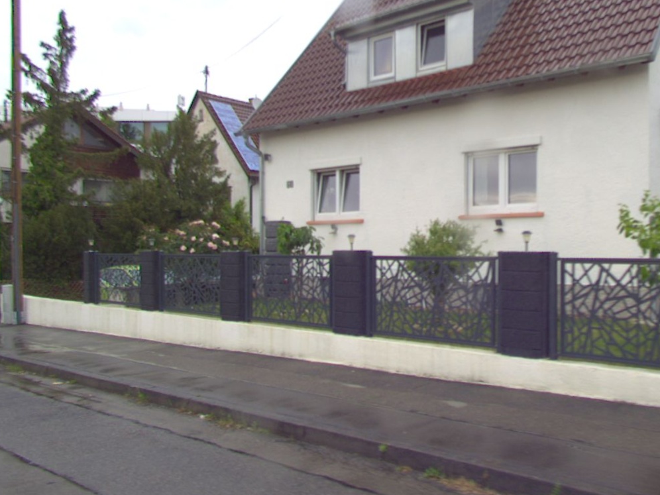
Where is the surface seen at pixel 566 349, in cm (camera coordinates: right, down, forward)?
(244, 103, 652)

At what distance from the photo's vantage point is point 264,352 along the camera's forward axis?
33.4ft

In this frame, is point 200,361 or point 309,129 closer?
point 200,361

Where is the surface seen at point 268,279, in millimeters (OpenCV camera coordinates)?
(-905, 477, 10286)

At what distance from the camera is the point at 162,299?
12.8 m

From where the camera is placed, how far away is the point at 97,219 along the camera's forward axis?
34.6 metres

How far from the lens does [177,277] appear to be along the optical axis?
587 inches

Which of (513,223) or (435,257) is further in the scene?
(513,223)

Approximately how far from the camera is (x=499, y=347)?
276 inches

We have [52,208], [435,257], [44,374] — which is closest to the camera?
[435,257]

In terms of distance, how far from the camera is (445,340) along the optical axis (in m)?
7.66

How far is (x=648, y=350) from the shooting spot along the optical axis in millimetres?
7004

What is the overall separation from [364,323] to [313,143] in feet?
25.4

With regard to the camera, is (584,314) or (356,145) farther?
(356,145)

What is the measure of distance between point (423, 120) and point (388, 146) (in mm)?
1051

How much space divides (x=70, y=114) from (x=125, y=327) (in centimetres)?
1901

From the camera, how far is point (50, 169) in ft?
95.4

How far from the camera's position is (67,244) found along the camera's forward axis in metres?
27.0

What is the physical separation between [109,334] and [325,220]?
5053 mm

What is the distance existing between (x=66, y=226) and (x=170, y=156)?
6084 millimetres

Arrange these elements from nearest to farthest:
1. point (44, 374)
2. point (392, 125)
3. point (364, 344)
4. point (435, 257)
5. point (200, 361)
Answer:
point (364, 344), point (435, 257), point (44, 374), point (200, 361), point (392, 125)

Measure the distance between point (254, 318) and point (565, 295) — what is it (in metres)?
5.73

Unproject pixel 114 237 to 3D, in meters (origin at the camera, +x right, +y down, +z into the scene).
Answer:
(-9.25, -0.41, 30.62)
